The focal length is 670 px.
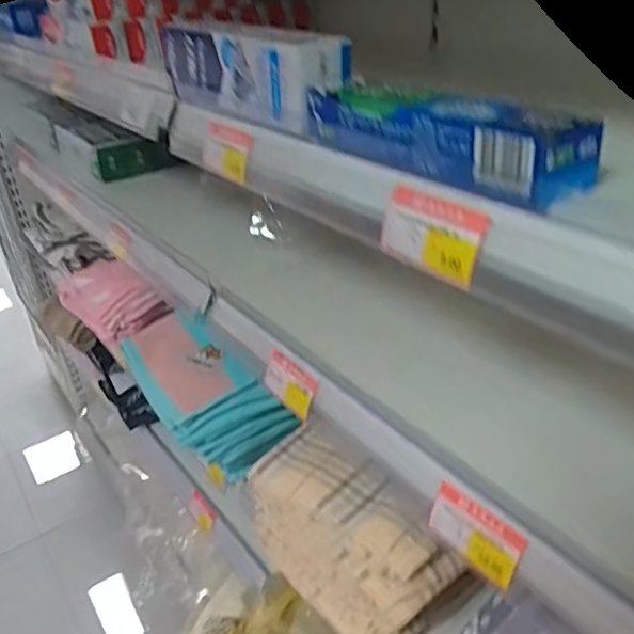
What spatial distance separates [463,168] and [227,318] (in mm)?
430

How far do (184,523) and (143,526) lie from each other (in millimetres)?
82

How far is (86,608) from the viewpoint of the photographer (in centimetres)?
148.7

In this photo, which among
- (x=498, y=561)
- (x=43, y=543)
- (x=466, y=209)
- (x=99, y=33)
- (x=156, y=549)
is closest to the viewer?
(x=466, y=209)

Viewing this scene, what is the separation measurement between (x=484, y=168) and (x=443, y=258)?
50mm

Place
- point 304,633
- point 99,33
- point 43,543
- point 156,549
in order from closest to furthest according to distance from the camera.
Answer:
point 99,33, point 304,633, point 156,549, point 43,543

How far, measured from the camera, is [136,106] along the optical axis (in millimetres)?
655

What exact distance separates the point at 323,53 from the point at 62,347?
1.33m

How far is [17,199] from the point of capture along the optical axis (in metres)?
1.43

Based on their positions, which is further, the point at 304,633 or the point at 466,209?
the point at 304,633

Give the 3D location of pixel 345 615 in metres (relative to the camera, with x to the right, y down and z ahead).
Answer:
(0.025, 0.260, 0.584)

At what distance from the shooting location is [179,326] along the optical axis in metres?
0.78

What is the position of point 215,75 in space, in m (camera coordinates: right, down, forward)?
(-0.082, -0.194, 0.536)

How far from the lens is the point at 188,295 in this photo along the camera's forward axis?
0.94 meters

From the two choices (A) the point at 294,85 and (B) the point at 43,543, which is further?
(B) the point at 43,543

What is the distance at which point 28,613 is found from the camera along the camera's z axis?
1501 millimetres

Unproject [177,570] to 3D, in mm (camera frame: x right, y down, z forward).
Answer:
(-246, 448, 1180)

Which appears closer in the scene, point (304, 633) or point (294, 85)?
point (294, 85)

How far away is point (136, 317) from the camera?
922 millimetres

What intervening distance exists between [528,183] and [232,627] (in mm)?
907

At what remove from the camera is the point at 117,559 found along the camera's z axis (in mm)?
1475

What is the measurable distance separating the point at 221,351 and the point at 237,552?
58.5 centimetres

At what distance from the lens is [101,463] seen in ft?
5.08
